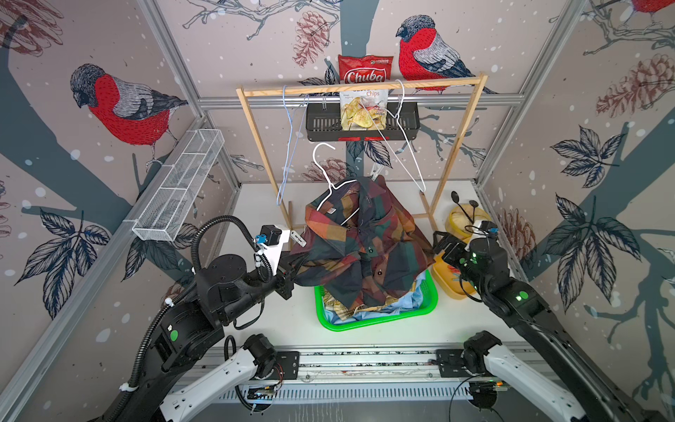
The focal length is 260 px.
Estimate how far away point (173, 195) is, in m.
0.77
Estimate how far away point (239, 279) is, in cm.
39.5
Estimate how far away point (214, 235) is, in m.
1.10
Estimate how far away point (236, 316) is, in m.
0.45
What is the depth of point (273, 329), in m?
0.82
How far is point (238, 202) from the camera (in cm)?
117.7
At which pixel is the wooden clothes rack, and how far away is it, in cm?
(282, 203), 94.3 cm
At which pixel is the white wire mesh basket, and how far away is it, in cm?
(169, 196), 76.3 cm
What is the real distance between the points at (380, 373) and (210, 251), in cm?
78.6
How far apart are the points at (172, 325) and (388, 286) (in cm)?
53.2
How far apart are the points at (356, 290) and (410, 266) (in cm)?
17.0
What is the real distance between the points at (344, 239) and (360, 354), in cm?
42.8
